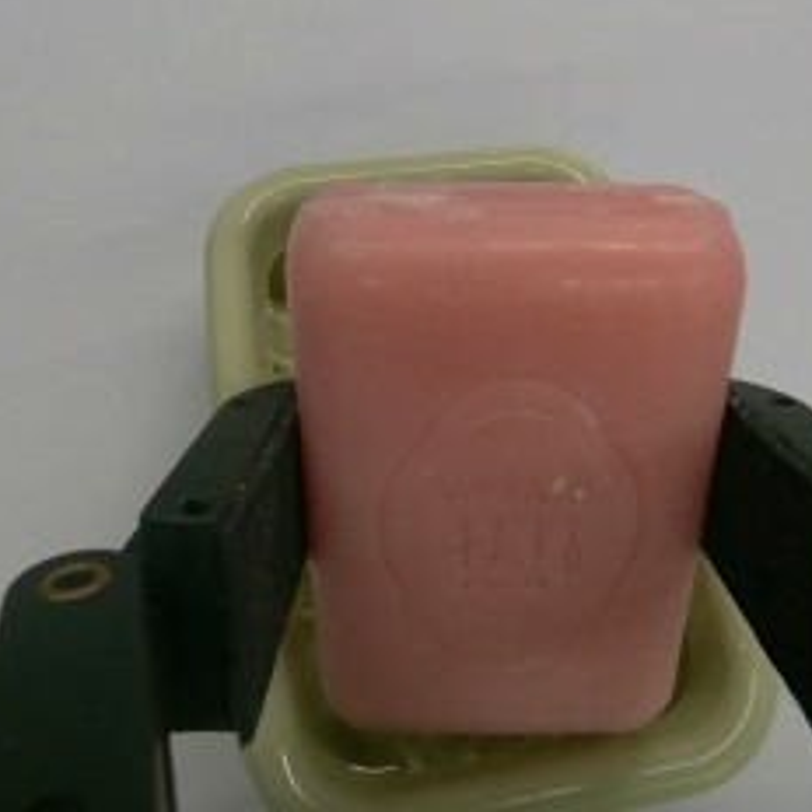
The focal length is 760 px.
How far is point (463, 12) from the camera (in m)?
0.214
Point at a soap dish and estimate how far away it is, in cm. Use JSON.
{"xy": [327, 768], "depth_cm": 11.2}
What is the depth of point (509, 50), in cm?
20.9
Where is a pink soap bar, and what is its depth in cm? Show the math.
Location: (516, 313)
Edges: (306, 458), (712, 458)
Span in pixels = 712 - 306 = 406 px
Actual span ≈ 4.7 cm
Distance = focal length × actual span / span in pixels = 760 × 4.7 / 406 = 8.8 cm
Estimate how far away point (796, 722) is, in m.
0.147
